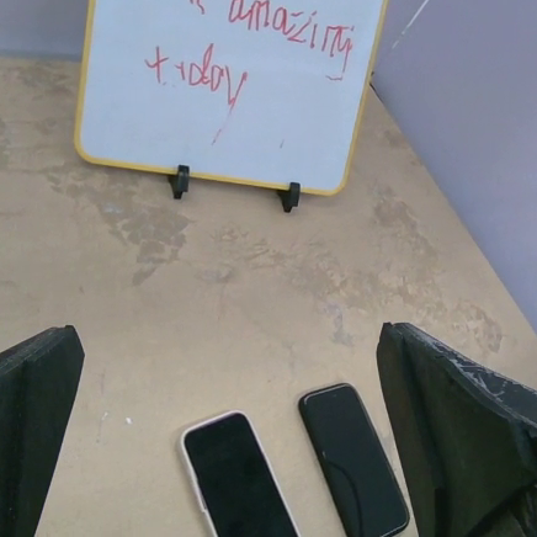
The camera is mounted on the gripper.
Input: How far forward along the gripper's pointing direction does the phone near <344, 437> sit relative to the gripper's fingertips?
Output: 140 mm
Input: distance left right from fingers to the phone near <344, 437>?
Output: 96 mm right
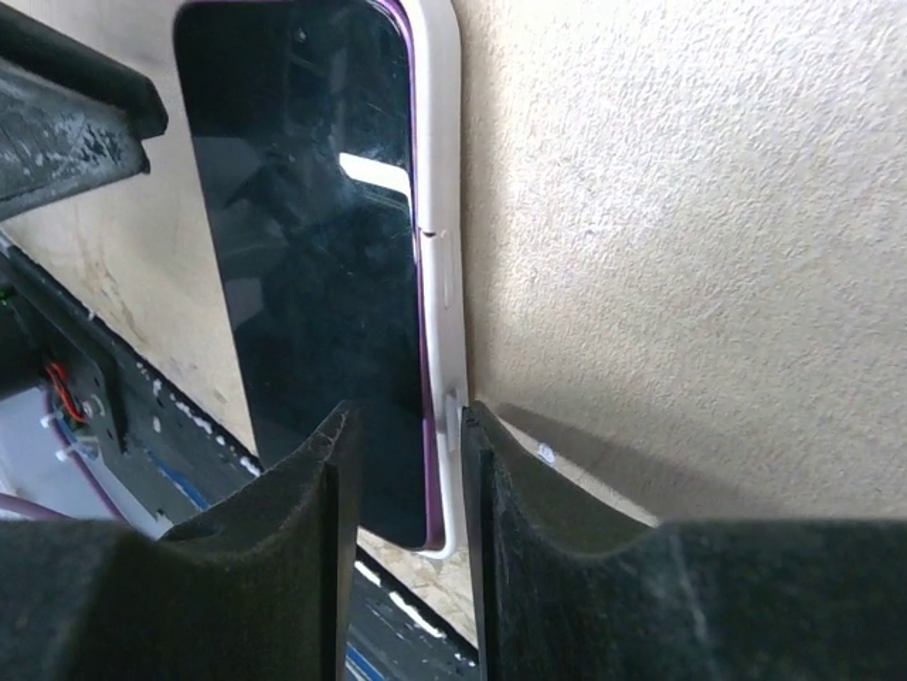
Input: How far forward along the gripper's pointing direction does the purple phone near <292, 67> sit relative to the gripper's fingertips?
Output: 47 mm
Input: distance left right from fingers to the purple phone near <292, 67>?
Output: 25 mm left
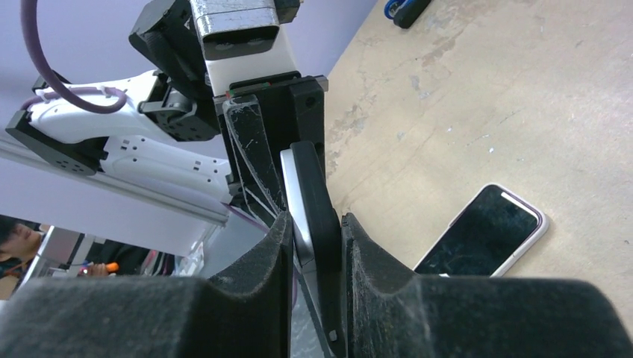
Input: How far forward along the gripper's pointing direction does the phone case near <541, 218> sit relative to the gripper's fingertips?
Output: 78 mm
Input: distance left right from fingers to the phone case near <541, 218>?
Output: 203 mm right
